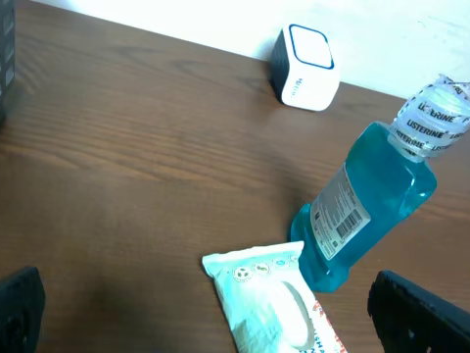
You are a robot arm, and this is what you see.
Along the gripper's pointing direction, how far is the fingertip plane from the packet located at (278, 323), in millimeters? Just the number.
71
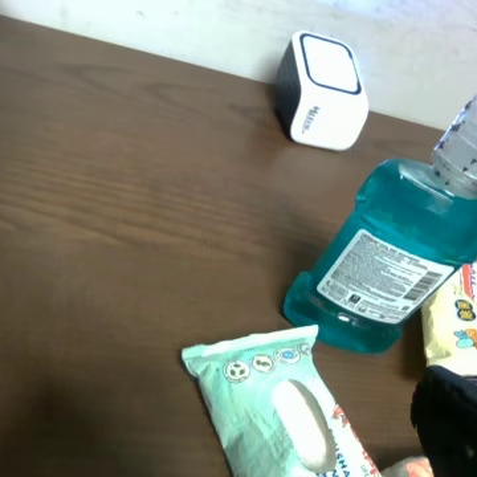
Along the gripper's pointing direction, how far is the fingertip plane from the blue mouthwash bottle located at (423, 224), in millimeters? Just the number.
132
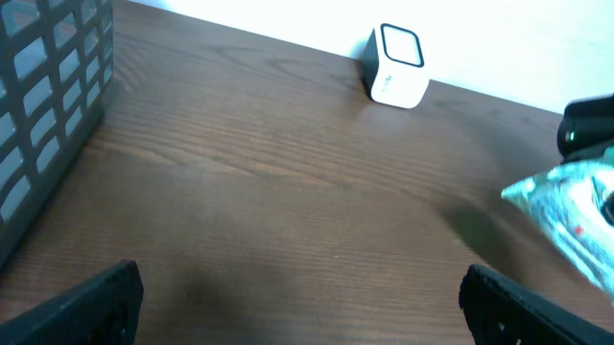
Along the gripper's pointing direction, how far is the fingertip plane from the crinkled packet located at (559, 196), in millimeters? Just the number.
132
